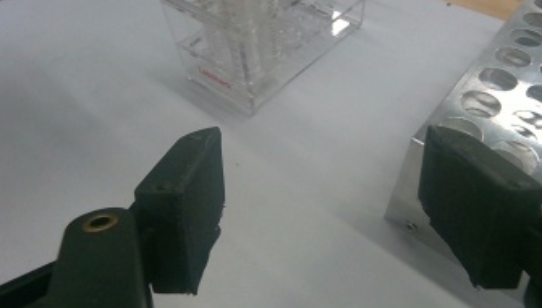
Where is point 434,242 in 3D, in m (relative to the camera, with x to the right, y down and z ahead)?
(0.092, 0.050, 0.191)

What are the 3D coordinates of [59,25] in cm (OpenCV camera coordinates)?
(-21.6, -13.1, 37.5)

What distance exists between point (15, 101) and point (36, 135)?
0.169ft

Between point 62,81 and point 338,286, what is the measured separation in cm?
28.5

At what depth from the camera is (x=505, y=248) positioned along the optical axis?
71 mm

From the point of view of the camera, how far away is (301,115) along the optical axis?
269mm

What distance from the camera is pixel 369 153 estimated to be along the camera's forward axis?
0.242m

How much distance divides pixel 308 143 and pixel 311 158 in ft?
0.044

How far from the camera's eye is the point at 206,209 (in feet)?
0.291

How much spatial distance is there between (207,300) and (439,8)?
345mm

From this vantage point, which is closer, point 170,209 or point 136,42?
point 170,209

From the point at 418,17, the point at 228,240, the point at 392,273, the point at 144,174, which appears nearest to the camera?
the point at 392,273

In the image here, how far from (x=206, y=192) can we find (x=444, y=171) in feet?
0.201

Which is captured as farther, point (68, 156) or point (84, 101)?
point (84, 101)

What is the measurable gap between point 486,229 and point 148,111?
263 millimetres

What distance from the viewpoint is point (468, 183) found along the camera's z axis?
78 mm

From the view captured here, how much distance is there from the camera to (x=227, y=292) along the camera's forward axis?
0.629 ft

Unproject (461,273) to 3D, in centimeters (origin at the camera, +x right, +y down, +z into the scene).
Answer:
(10.5, 6.6, 18.5)

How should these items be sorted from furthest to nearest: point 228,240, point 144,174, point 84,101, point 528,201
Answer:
point 84,101 → point 144,174 → point 228,240 → point 528,201

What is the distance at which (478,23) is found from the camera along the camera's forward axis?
32.8 cm

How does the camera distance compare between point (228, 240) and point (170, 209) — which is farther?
point (228, 240)

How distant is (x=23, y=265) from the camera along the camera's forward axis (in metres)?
0.212

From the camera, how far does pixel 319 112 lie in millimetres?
270
